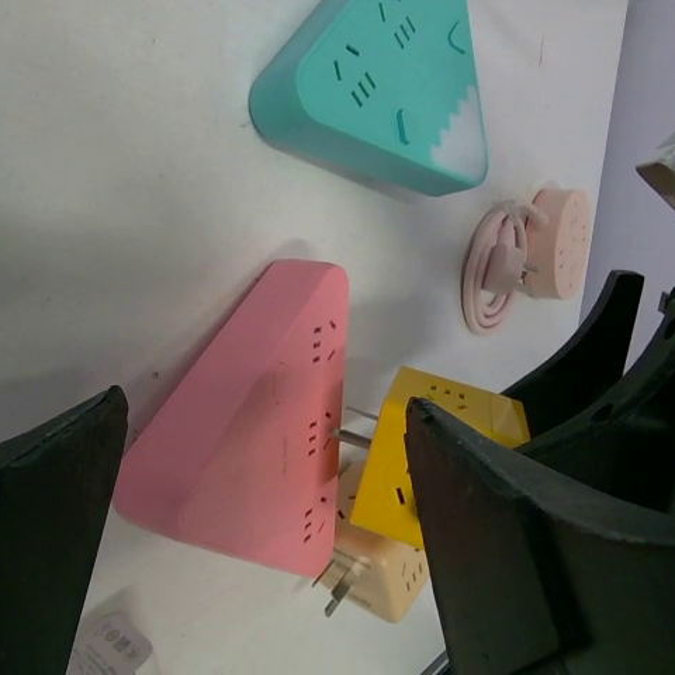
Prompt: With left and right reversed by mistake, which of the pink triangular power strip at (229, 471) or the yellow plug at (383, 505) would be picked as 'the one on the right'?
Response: the pink triangular power strip

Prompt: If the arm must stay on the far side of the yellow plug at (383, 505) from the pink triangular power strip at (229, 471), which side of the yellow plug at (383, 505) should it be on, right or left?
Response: right

